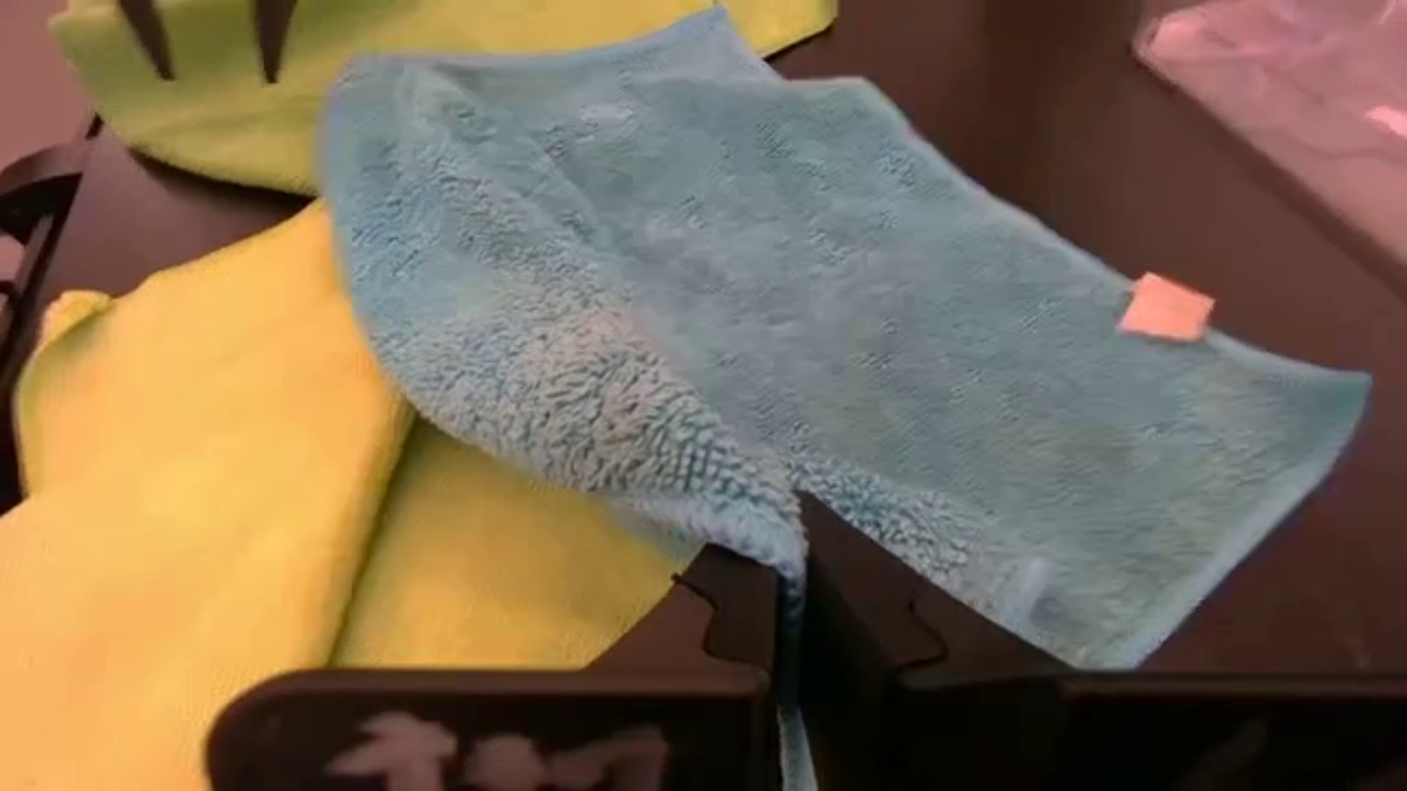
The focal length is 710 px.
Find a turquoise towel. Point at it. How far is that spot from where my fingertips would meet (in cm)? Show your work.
Where the fingertips would meet: at (772, 518), depth ≈ 10.9 cm
Turquoise towel: at (700, 297), depth ≈ 22.5 cm
Ahead = object depth − fingertip depth = 22.5 − 10.9 = 11.6 cm
Right of the fingertips ≈ -1.2 cm
Down from the fingertips ≈ -5.0 cm
Straight-line distance = √(ahead² + right² + down²) = √(11.6² + (-1.2)² + (-5.0)²) = 12.7 cm
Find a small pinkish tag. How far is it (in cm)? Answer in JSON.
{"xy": [1170, 308], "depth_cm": 20.9}
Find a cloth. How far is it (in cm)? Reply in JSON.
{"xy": [227, 124], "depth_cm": 28.4}
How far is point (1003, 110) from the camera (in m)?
0.276
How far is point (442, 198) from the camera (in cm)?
18.5
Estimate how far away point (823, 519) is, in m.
0.093
